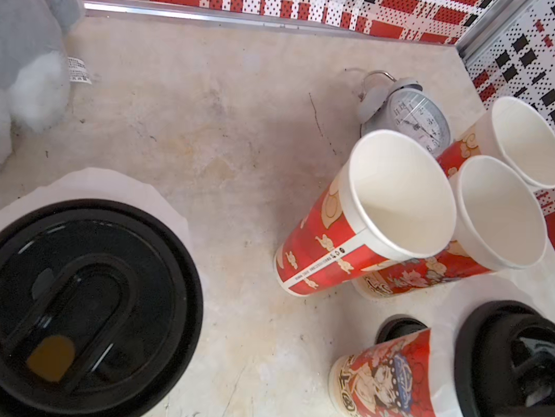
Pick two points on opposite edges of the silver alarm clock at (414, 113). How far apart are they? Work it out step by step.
True span ≈ 12.6 cm
Endpoints: (361, 99), (447, 123)
Apparent span = √((447 − 361)² + (123 − 99)²) = 89 px
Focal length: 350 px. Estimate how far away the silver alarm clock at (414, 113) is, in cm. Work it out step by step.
Distance = focal length × true span / apparent span = 350 × 12.6 / 89 = 49.6 cm
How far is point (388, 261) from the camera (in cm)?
23.8
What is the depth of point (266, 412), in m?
0.324
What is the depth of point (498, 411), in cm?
18.1
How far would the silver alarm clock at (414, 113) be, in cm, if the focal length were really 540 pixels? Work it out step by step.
Distance = focal length × true span / apparent span = 540 × 12.6 / 89 = 76.4 cm
